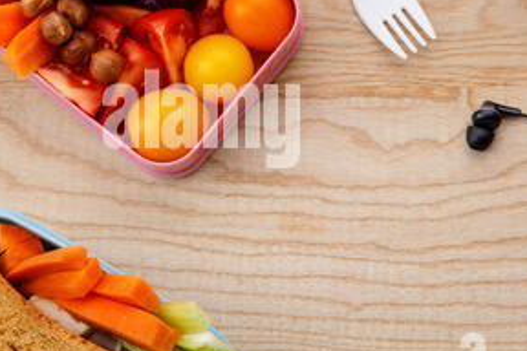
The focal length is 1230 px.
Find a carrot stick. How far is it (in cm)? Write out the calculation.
Position in the image: (123, 322)
Edge pixels: (55, 300), (176, 340)
Span in pixels = sqrt((176 - 55)**2 + (340 - 300)**2) = 127 px
Physical span ~ 5.3 cm
Depth = focal length * physical span / span in pixels = 1230 * 5.3 / 127 = 51.3 cm
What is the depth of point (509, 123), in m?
0.569
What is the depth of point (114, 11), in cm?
56.0
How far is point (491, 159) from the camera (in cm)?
56.9
